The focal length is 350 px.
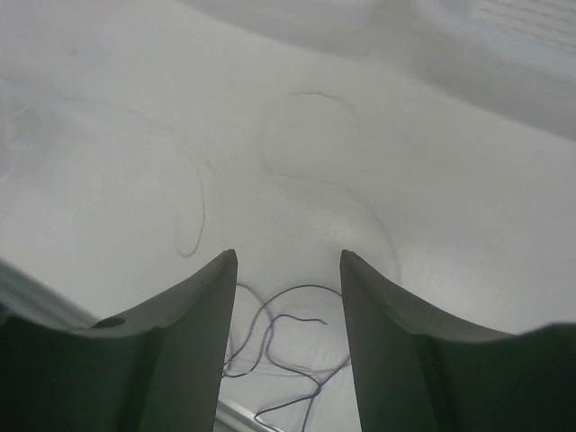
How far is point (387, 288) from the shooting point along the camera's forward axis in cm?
10.4

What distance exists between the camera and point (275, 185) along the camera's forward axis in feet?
1.16

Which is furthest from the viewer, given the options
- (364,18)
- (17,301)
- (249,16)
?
(17,301)

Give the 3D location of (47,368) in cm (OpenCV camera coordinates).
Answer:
(-2.8, 1.7, 4.1)

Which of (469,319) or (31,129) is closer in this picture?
(469,319)

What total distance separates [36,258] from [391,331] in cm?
46.9

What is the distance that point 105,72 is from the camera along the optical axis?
41.2 centimetres

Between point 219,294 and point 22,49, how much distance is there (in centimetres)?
52.1

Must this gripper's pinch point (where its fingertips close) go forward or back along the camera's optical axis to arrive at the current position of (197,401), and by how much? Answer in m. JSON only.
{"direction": "back", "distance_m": 0.058}

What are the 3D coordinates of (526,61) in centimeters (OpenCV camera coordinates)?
(20.9, -14.0, 30.5)

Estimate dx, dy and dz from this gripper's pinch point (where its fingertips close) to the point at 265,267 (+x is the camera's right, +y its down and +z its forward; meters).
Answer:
(-0.023, 0.029, 0.199)

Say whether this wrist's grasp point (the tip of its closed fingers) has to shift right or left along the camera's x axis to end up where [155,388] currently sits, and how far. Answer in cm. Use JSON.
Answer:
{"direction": "left", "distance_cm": 2.4}

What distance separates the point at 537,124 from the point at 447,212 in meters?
0.11

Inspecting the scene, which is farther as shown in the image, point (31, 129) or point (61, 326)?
point (31, 129)

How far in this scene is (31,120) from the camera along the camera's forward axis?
0.43 meters

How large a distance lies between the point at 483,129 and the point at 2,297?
56.2cm

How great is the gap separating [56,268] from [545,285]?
0.50 meters

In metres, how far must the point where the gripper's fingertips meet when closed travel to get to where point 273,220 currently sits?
0.20

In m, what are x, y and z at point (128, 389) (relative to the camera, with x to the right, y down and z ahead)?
(-0.027, 0.028, 0.058)

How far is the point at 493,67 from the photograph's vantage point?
313 millimetres

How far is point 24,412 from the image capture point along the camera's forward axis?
1.50 inches

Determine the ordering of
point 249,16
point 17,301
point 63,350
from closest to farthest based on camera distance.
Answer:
point 63,350 → point 249,16 → point 17,301

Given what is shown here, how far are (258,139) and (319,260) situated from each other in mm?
138

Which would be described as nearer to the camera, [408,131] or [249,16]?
[408,131]

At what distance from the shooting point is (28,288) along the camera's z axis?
1.358 feet

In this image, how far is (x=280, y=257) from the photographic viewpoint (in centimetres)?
34.6

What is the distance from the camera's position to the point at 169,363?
7.1cm
